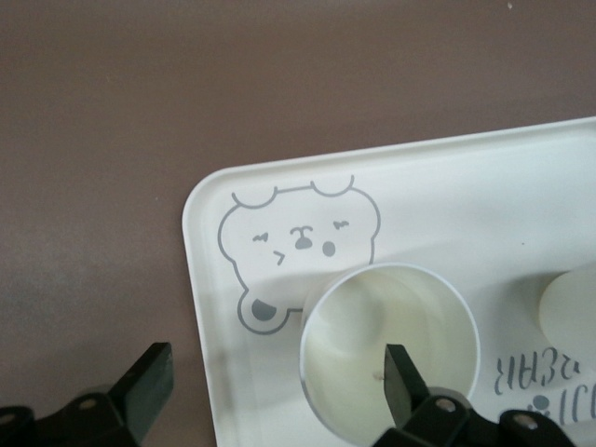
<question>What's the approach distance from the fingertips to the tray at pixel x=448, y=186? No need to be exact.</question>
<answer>8 cm</answer>
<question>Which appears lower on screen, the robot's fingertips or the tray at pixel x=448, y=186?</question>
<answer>the robot's fingertips</answer>
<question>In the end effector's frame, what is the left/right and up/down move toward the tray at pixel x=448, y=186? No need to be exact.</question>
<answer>right 11 cm, then up 8 cm</answer>
